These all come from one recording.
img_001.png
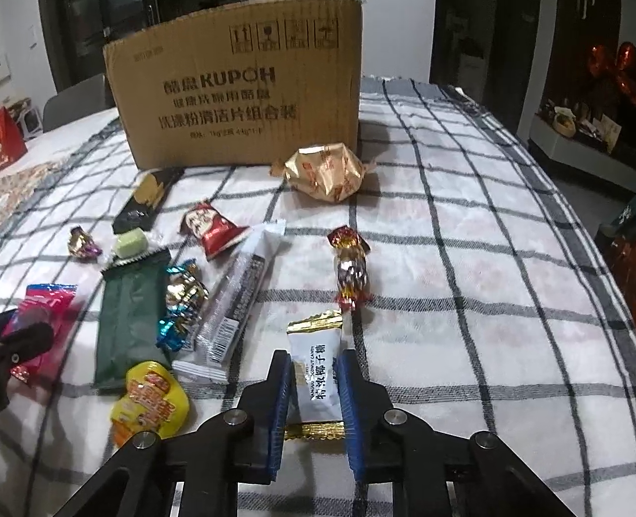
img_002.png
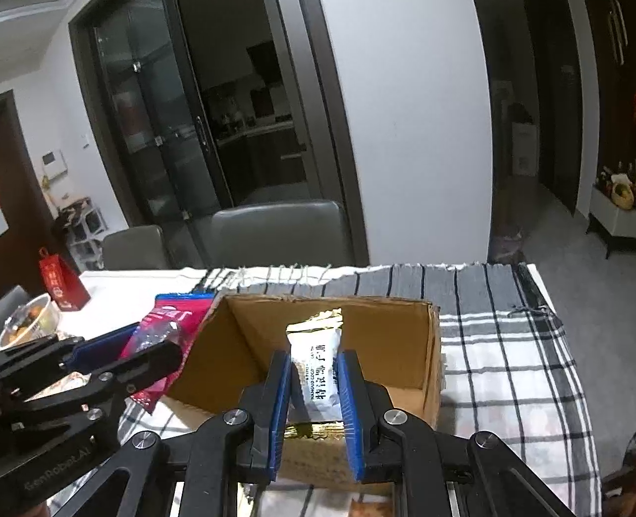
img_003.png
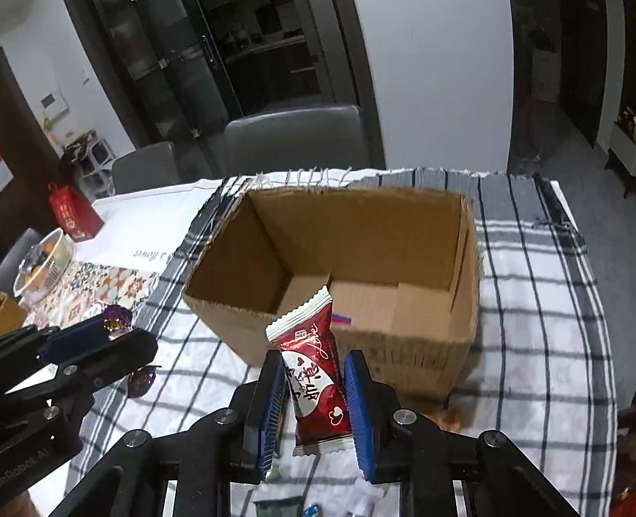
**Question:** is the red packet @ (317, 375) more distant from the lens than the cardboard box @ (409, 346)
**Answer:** no

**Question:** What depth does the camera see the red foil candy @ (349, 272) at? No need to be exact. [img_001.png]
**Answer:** It's roughly 16 cm from the lens.

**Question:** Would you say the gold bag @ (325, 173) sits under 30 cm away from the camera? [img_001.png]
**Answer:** yes

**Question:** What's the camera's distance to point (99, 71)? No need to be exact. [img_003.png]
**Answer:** It's roughly 127 cm from the lens.

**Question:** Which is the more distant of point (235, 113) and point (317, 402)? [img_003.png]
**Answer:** Point (235, 113), it's more distant.

